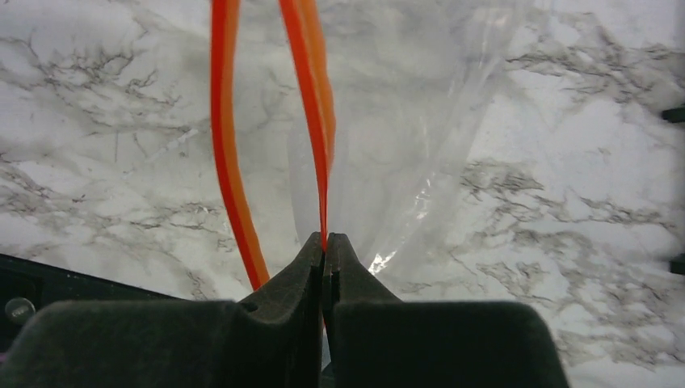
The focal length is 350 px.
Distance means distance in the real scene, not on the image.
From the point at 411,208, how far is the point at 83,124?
328 mm

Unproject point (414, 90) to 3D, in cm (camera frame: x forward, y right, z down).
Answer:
(32.9, 6.6, -10.0)

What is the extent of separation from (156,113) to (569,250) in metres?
0.43

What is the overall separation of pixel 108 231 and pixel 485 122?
38.9 cm

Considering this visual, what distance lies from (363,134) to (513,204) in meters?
0.16

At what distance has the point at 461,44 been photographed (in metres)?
0.32

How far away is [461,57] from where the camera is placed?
325 millimetres

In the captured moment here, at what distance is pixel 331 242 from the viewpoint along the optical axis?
12.6 cm

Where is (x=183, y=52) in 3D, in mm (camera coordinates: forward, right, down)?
(324, -150, -134)

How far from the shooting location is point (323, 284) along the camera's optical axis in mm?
94

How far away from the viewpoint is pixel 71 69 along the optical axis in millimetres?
326

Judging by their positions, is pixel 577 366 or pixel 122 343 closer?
pixel 122 343

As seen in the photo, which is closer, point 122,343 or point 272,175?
point 122,343

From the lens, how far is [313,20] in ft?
1.06

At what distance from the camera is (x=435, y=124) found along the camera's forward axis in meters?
0.33

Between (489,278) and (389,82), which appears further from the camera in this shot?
(489,278)

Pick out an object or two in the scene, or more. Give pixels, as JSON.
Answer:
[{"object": "clear film", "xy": [421, 121]}]

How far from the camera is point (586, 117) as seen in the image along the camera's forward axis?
33.3cm
